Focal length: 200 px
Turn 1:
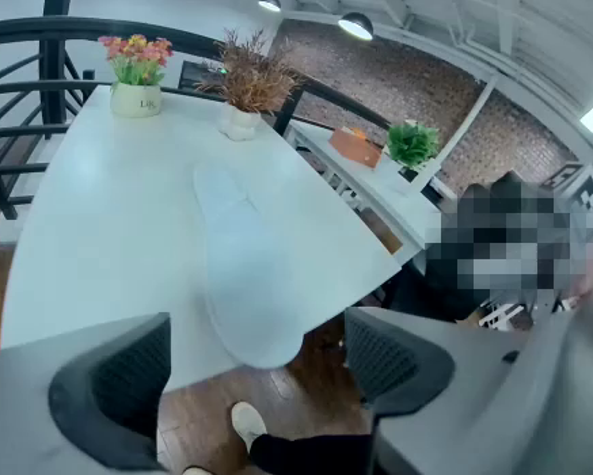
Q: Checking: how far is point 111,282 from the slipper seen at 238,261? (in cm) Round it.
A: 15 cm
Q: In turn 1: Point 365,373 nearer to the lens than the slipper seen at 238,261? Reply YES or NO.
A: YES
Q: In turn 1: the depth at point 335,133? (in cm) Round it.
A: 91 cm
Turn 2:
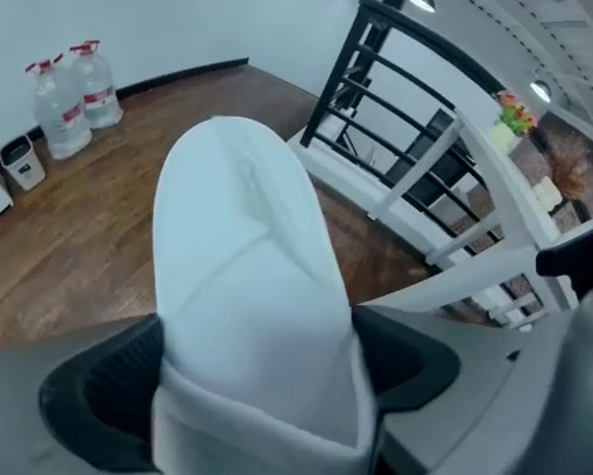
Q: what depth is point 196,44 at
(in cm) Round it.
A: 125 cm
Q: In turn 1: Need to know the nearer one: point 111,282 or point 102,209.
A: point 111,282
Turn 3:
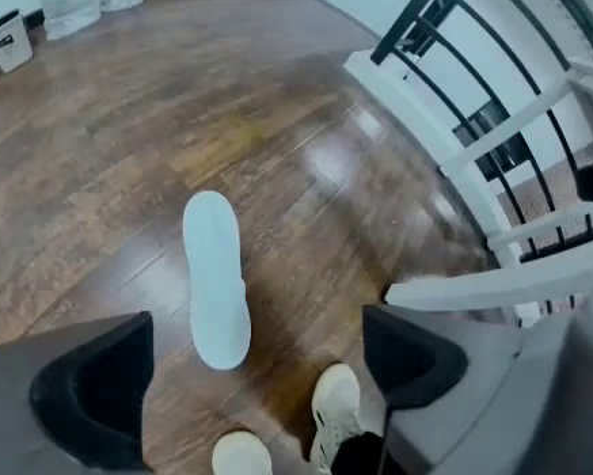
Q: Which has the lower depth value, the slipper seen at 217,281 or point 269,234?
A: the slipper seen at 217,281
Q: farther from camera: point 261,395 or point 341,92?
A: point 341,92
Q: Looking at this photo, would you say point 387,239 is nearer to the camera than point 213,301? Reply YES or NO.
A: NO
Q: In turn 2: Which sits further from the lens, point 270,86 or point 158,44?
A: point 270,86
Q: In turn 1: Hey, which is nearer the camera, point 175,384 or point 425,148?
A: point 175,384
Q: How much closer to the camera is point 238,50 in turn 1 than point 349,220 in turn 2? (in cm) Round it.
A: 98 cm
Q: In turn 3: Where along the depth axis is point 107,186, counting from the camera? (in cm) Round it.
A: 32 cm
